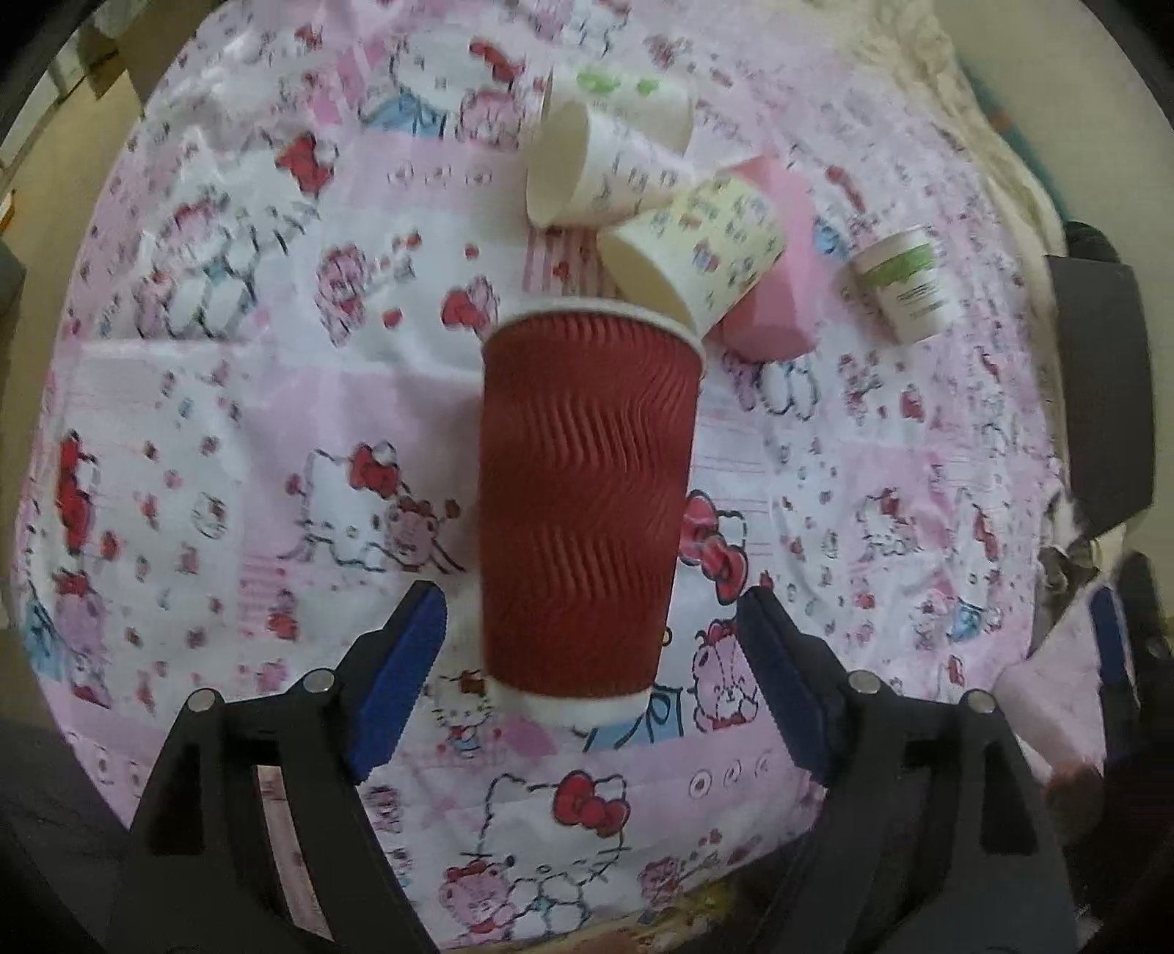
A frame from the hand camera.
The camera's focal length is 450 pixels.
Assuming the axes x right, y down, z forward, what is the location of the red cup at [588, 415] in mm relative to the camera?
(0, -15, 128)
